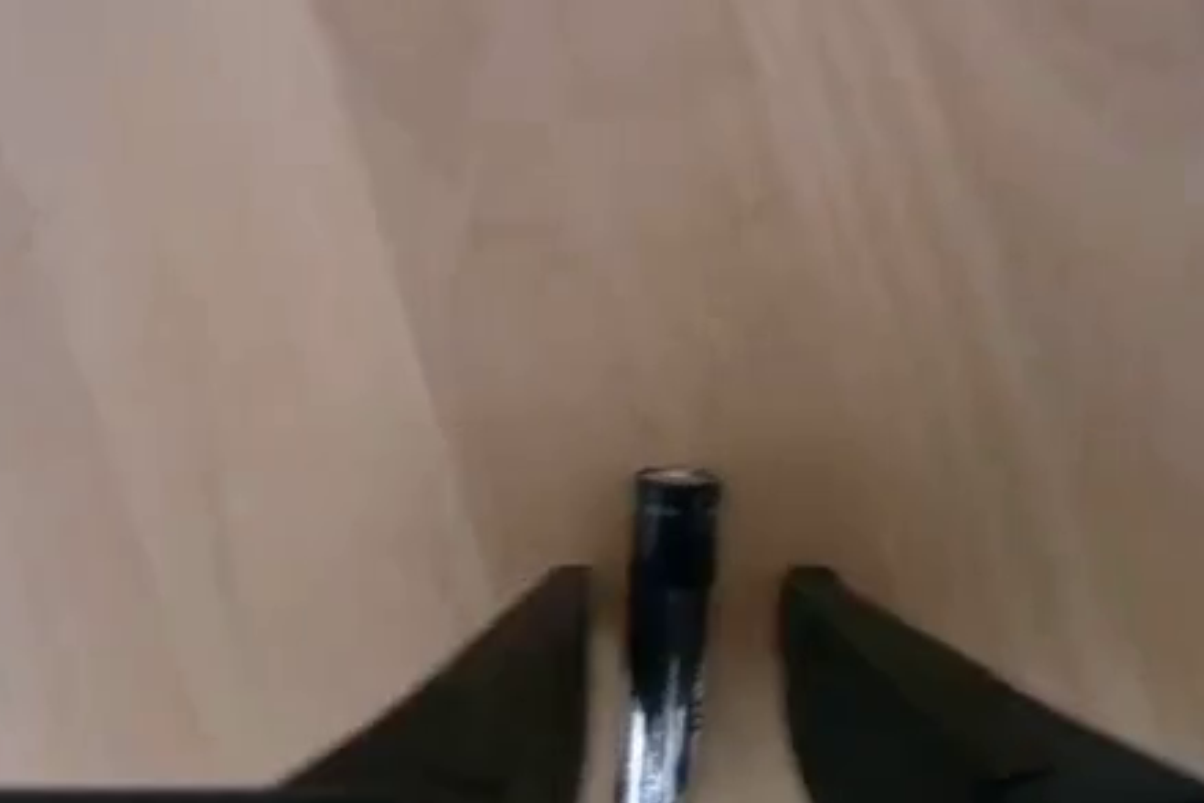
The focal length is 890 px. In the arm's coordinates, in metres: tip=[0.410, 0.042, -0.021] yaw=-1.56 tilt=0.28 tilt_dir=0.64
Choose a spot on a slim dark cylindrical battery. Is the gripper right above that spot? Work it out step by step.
Slim dark cylindrical battery: at (665, 650)
Spot straight below the gripper: (704, 601)
Gap right in the picture ~ -0.002 m
Gap up in the picture ~ 0.001 m
Picture right, in the arm's axes = (cos(yaw), sin(yaw)) = (cos(-1.56), sin(-1.56)) = (0.011, -1.000)
Picture up, in the arm's axes = (-sin(yaw), cos(yaw)) = (1.000, 0.011)
Move = gap right * picture right + gap up * picture up = -0.002 * (0.011, -1.000) + 0.001 * (1.000, 0.011) = (0.001, 0.002) m
New position = tip + move = (0.410, 0.042) + (0.001, 0.002) = (0.411, 0.044) m
Length of the move = sqrt(0.001**2 + 0.002**2) = 0.002 m
Lined up (within 0.02 m)? 0.002 < 0.02, so yes
